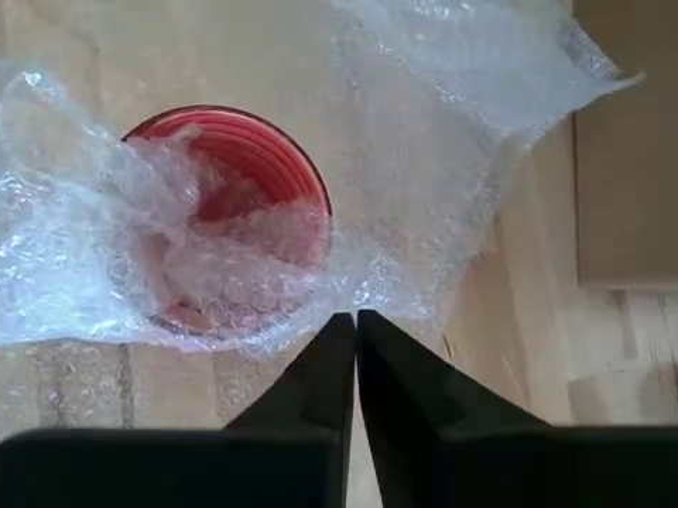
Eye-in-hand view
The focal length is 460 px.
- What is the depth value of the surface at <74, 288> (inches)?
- Roughly 5.3 inches.
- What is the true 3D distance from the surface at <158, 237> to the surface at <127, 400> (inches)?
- Roughly 5.1 inches.
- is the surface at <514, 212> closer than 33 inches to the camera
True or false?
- True.
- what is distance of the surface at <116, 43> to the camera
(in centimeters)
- Roughly 25.7 centimeters.
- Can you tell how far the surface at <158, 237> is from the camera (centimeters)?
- Roughly 15.2 centimeters.
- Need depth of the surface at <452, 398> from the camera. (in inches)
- Roughly 2.6 inches.
